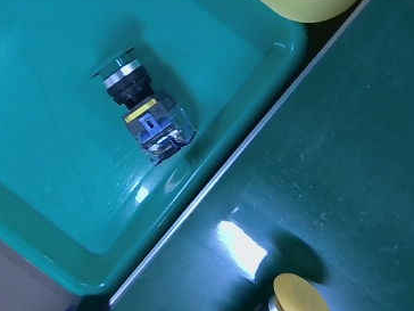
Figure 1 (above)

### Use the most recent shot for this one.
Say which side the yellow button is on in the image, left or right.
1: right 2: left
1: right

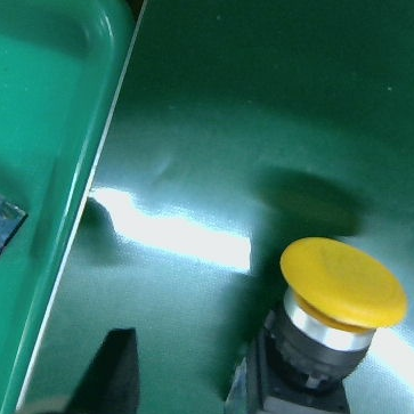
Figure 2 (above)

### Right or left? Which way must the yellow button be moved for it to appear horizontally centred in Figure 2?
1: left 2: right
1: left

